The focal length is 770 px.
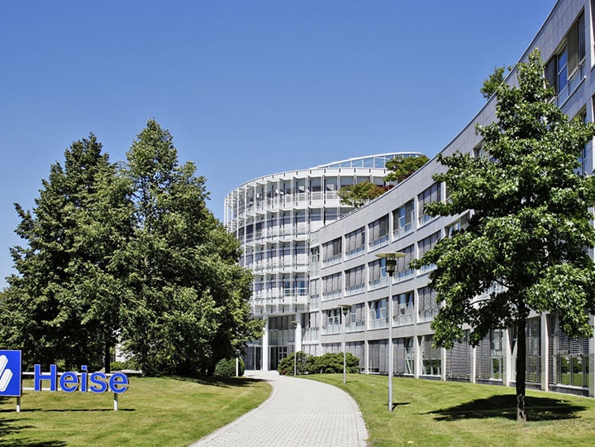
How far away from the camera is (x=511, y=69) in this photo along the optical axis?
3469cm

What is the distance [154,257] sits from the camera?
39054 millimetres

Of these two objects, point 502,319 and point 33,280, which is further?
point 33,280

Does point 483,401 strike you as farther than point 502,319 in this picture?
Yes

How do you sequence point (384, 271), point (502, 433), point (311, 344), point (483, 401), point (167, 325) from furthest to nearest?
point (311, 344) → point (384, 271) → point (167, 325) → point (483, 401) → point (502, 433)

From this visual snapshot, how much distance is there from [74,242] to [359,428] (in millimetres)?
25317

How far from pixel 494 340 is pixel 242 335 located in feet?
57.3

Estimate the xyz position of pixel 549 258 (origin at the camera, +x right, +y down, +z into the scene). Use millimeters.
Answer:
(6168, 858, 18634)

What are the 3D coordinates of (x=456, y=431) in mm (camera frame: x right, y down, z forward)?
(3660, 4782, 17588)

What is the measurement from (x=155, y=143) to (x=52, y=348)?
12.8 m

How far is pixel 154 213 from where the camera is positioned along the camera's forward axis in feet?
135

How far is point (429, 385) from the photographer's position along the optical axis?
3679cm

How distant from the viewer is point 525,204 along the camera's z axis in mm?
18708

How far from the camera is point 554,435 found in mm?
15806

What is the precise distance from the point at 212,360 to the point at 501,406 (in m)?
29.2

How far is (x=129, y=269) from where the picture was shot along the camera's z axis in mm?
38985

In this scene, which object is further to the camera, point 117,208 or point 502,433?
point 117,208

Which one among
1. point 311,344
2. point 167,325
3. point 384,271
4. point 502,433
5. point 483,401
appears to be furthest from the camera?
point 311,344

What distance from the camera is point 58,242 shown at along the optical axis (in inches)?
1712

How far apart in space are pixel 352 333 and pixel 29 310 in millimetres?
31004

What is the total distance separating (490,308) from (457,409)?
5.23 meters

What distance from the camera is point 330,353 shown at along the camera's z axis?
2439 inches

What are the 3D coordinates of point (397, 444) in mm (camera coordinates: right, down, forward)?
(2092, 4645, 16087)
